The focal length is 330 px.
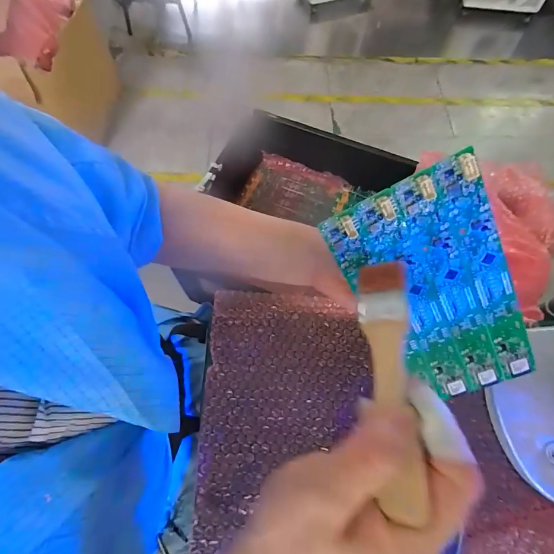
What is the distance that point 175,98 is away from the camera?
1994mm

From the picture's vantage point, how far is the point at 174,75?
6.629 feet

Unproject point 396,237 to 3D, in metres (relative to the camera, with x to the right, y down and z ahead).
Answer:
(0.082, -0.027, 0.230)

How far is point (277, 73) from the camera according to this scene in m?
2.028

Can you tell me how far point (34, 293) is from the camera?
7.94 inches

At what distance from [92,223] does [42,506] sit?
178 millimetres

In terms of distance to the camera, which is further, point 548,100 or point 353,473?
point 548,100

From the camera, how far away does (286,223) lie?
1.091 ft

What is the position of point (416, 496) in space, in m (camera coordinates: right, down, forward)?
(0.058, 0.092, 0.139)

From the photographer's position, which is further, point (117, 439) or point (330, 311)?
point (330, 311)

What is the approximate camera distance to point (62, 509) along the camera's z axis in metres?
0.179

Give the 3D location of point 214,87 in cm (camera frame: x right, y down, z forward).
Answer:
(-38.0, -115.1, 202.8)

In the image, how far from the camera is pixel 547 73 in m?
2.046

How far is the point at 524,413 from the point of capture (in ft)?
1.278

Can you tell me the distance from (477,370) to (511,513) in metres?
0.220

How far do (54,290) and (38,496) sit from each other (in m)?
0.115

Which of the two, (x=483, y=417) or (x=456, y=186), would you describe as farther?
(x=483, y=417)

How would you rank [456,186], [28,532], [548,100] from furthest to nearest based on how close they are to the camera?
[548,100] → [456,186] → [28,532]

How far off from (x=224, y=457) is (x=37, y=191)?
1.074 feet

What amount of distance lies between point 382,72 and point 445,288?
212.7 centimetres

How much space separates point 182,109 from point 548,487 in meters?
2.189

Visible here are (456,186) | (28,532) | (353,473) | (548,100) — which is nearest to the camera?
(353,473)

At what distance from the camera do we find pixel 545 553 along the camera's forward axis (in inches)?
13.59
